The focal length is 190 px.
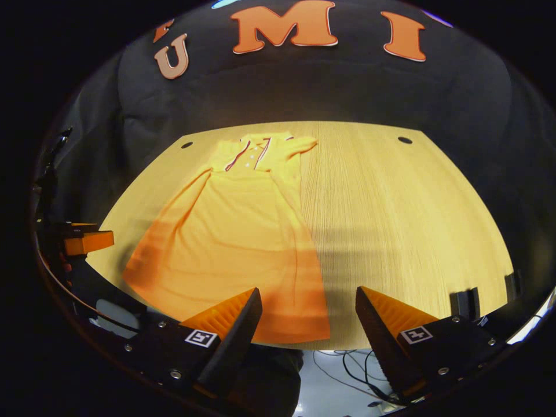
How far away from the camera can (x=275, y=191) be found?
343 millimetres

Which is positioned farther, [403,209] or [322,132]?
[322,132]

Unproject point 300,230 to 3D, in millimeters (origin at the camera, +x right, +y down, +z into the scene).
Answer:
(33, 37, 268)

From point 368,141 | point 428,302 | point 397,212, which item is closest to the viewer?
point 428,302

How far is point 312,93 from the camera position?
1.799 feet

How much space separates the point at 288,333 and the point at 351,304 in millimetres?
83

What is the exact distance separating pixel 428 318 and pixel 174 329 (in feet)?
0.48

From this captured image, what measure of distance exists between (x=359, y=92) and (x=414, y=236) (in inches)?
23.34

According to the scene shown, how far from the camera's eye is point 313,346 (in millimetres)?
149

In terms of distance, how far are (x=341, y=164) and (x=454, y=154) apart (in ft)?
2.37

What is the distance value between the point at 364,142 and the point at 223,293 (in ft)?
1.81

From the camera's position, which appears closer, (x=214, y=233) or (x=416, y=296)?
(x=416, y=296)

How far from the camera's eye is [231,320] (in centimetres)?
9.6

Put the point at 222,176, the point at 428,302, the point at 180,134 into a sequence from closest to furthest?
the point at 428,302, the point at 222,176, the point at 180,134

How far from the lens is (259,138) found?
1.846ft

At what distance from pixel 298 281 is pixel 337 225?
0.370ft

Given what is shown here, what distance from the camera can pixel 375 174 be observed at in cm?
35.7

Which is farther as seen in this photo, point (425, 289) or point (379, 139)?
point (379, 139)

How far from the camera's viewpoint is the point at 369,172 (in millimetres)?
363

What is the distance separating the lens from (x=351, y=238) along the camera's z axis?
24.7 centimetres

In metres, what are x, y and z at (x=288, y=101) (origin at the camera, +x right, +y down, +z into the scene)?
(0.022, -0.457, 0.595)

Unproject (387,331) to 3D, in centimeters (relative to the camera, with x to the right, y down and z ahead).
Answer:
(5.6, 7.6, 6.6)

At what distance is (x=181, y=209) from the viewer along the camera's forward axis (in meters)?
0.34
